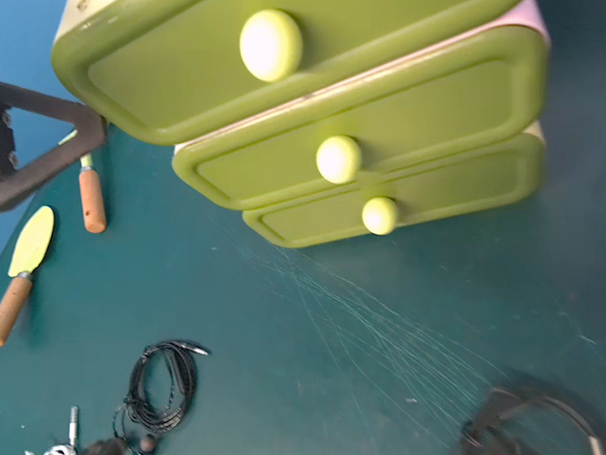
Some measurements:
1. Any idea how far the spot at <184, 372> is from the green three-drawer cabinet @ <373, 8>? I need it in cm. Digits only.
31.0
2. In the actual world, the spot at <498, 84> is how far from the spot at <372, 287>? I need it in cm. Digits only.
16.3
3. Roughly how far is the spot at <487, 39> from the spot at <588, 349> in the actual scene? I need it in cm. Digits only.
17.5
4. is the green three-drawer cabinet @ <373, 8> nearer to camera compared to the spot at <184, 372>
(Y/N)
Y
5. If I'm looking through this camera, how far away is the spot at <294, 415>? I need it in cm. Digits only.
29.6
